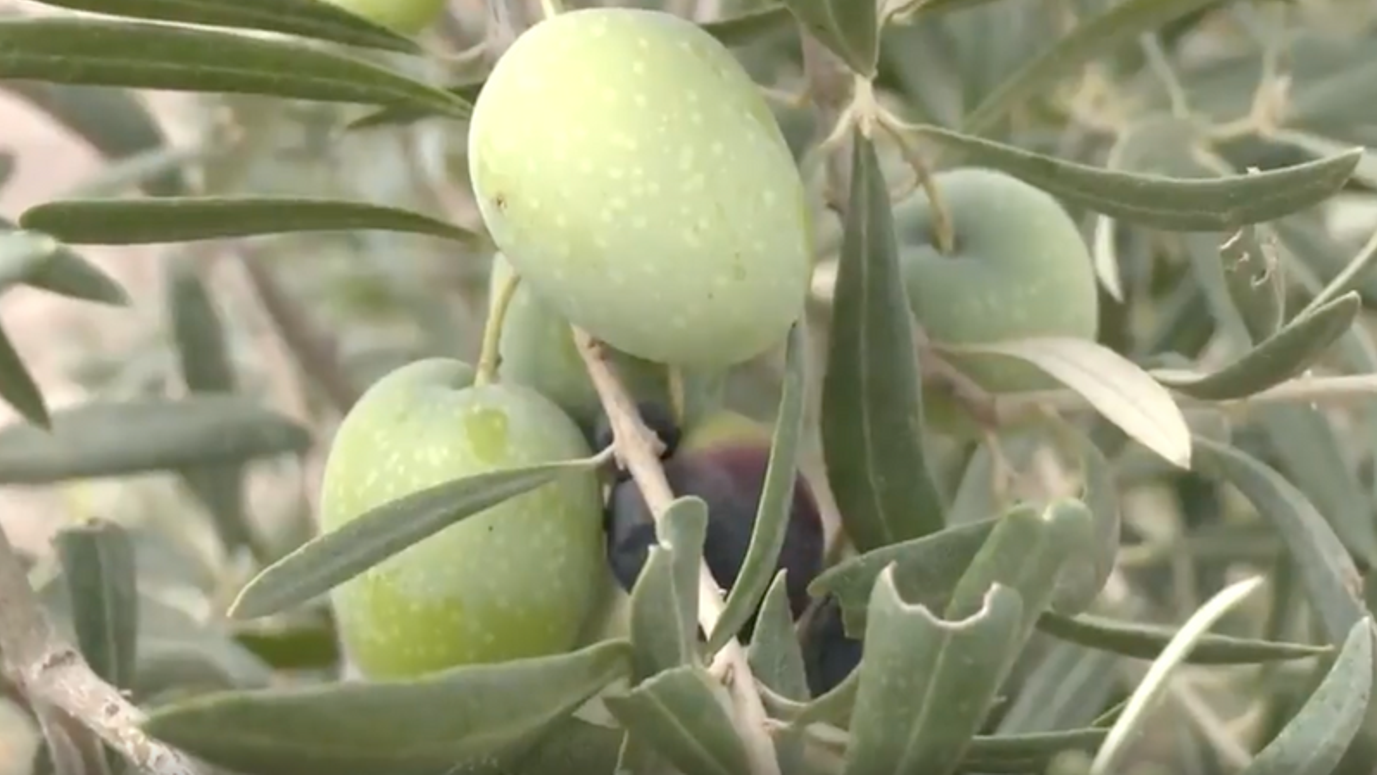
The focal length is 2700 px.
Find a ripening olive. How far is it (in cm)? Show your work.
Position in the image: (473, 556)
Edge pixels: (432, 358), (489, 661)
Span in pixels = √((489 - 432)² + (661 - 358)²) = 308 px
True span ≈ 2.3 cm
Distance from the camera = focal length · true span / span in pixels = 2700 · 2.3 / 308 = 20.2 cm
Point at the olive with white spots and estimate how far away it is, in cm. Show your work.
Position in the image: (644, 187)
Edge pixels: (523, 35), (772, 346)
Span in pixels = √((772 - 523)² + (346 - 35)²) = 398 px
True span ≈ 2.8 cm
Distance from the camera = focal length · true span / span in pixels = 2700 · 2.8 / 398 = 19.0 cm
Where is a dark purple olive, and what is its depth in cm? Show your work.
Position in the image: (727, 506)
Edge pixels: (609, 501), (820, 518)
Span in pixels = √((820 - 609)² + (518 - 501)²) = 212 px
True span ≈ 1.7 cm
Distance from the camera = focal length · true span / span in pixels = 2700 · 1.7 / 212 = 21.7 cm
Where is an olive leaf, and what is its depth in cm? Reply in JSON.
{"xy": [147, 59], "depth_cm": 19.9}
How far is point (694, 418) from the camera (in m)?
0.220
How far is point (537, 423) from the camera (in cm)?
20.8
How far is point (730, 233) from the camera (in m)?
0.191
